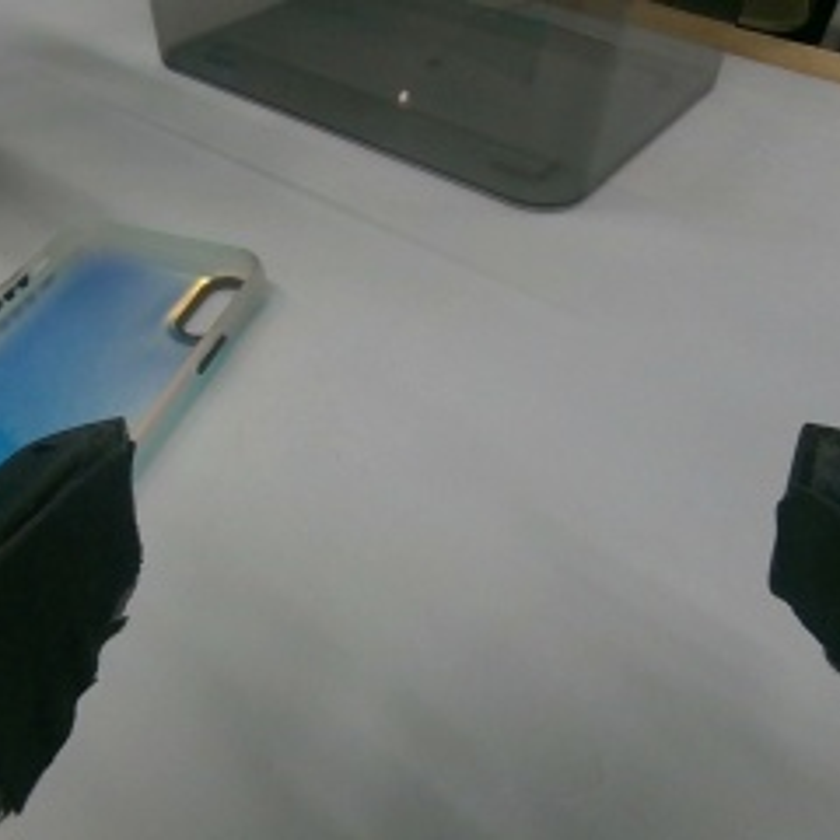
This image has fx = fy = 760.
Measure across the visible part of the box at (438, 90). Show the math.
Real size ≈ 23.3 cm
Opposite edges: (159, 49), (671, 125)
Size in pixels = √((671 - 159)² + (125 - 49)²) = 518 px
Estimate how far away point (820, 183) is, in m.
0.29
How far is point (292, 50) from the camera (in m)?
0.30
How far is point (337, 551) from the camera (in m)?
0.18
